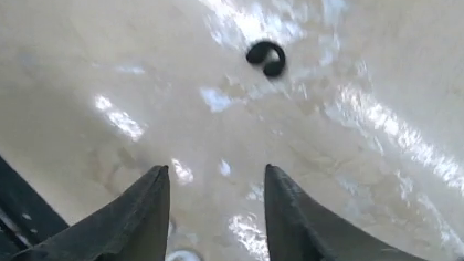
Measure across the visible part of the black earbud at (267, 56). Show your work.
Real size ≈ 2.6 cm
Edges: (253, 45), (283, 69)
Size in pixels = √((283 - 253)² + (69 - 45)²) = 38 px
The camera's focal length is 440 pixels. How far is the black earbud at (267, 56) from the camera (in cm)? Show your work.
Depth = focal length × real size / size in pixels = 440 × 2.6 / 38 = 30.1 cm
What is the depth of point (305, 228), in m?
0.09
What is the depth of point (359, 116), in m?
0.28
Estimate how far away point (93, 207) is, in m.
0.32
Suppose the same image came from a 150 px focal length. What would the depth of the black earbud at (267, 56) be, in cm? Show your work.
Depth = focal length × real size / size in pixels = 150 × 2.6 / 38 = 10.3 cm
